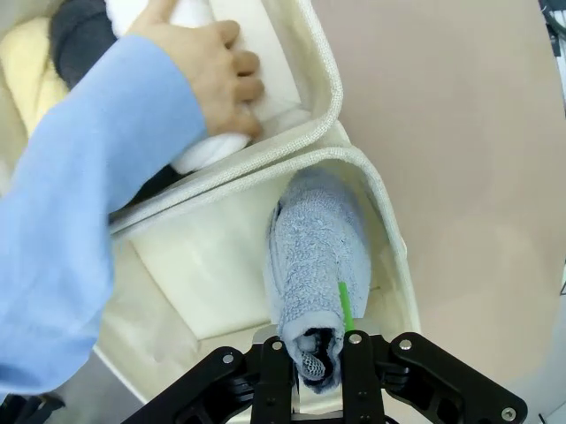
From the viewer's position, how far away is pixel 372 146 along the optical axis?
1.015 feet

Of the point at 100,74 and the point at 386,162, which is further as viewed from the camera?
the point at 386,162

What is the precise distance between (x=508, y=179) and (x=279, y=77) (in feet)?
0.945

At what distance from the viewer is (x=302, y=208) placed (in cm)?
17.5

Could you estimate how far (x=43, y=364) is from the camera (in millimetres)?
161

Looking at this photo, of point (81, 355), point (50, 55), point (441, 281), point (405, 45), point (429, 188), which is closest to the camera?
point (81, 355)

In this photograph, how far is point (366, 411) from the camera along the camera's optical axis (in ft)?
0.231

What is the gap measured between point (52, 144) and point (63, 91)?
134 mm

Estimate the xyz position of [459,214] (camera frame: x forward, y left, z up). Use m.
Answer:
(0.334, -0.206, 0.002)

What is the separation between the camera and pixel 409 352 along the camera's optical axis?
9.4cm

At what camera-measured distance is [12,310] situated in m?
0.132

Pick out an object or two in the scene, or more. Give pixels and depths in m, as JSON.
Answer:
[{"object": "grey-blue cone towel", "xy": [315, 257], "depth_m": 0.140}]

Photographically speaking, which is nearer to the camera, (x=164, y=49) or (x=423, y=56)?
(x=164, y=49)

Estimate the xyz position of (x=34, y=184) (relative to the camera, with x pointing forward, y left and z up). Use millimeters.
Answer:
(134, 131, 17)

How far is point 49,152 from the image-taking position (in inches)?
5.45

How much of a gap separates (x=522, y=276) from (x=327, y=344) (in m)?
0.422

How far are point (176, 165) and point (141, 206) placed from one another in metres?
0.059

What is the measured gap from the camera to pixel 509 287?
37.4cm
